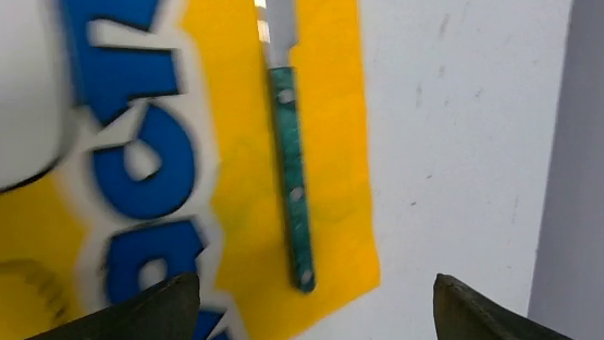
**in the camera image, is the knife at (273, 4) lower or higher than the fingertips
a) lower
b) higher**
b

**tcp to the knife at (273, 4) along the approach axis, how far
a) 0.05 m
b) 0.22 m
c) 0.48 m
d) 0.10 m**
d

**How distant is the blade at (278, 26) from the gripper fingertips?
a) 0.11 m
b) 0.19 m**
a

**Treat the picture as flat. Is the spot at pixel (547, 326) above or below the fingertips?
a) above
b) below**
b

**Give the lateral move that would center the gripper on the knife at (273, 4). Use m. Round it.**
Left: 0.02 m

